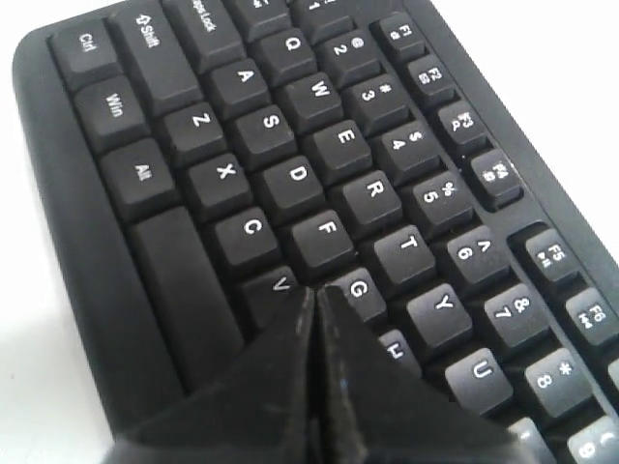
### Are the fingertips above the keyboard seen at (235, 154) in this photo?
no

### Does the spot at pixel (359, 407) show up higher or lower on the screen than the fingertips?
lower

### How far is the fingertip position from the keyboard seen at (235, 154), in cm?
approximately 6.1 cm

